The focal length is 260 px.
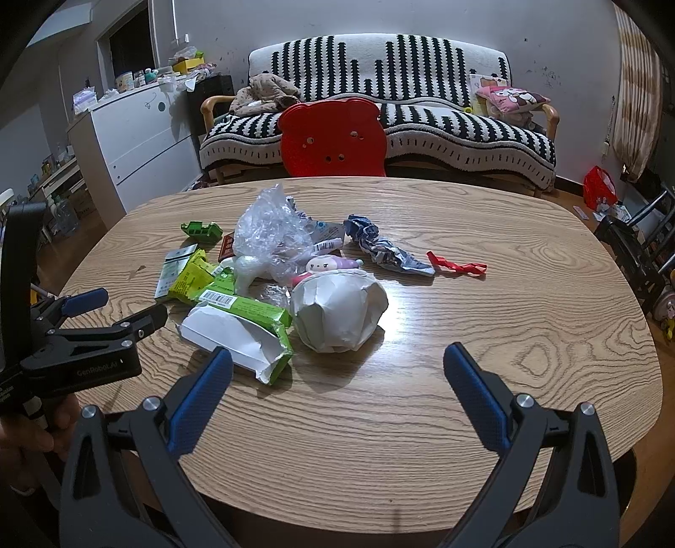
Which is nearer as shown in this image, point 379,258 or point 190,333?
point 190,333

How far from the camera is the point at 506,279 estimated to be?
11.10 inches

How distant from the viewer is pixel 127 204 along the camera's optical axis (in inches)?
39.44

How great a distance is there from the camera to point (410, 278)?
295mm

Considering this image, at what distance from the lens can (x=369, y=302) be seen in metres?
0.216

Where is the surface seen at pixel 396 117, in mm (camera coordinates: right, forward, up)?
(227, 863, 625)

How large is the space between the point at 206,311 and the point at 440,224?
334mm

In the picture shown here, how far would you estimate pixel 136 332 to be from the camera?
12.6 cm

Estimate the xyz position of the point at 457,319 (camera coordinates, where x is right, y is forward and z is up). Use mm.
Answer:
(125, 250, -45)

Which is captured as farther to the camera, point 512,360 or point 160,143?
point 160,143

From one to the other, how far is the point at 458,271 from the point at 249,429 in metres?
0.284

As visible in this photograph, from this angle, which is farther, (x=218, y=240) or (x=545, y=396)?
(x=218, y=240)

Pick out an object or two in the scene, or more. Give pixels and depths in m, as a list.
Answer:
- crumpled paper ball (338, 312): 0.200 m
- red ribbon (456, 266): 0.292 m

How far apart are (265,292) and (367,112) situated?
2.295 feet

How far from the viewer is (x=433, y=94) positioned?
109.3 centimetres

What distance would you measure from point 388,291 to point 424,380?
0.109 m

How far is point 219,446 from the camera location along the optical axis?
0.171m

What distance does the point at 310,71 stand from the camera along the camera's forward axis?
3.770ft
